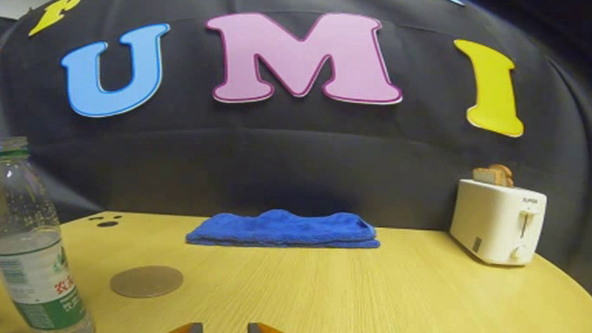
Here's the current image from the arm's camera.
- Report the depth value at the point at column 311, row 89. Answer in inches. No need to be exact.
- approx. 22 in
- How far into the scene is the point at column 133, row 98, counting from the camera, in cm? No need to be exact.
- approx. 57 cm
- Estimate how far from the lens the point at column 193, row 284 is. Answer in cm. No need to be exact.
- approx. 32 cm
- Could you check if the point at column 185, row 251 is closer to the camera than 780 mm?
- yes
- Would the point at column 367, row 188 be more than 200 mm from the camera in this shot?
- yes
